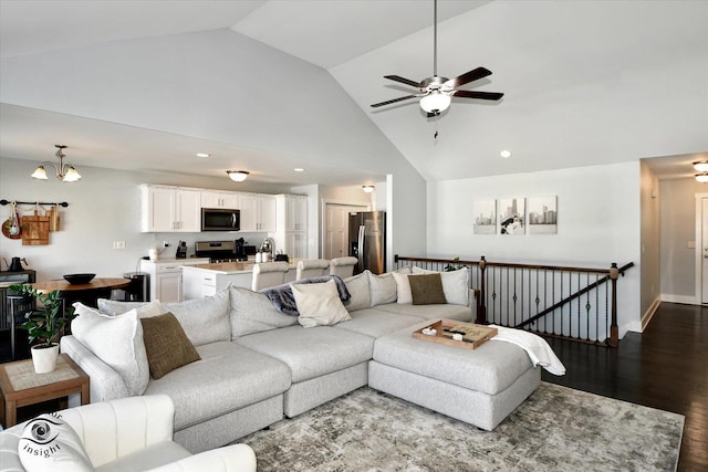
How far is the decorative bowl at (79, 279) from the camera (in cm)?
446.1
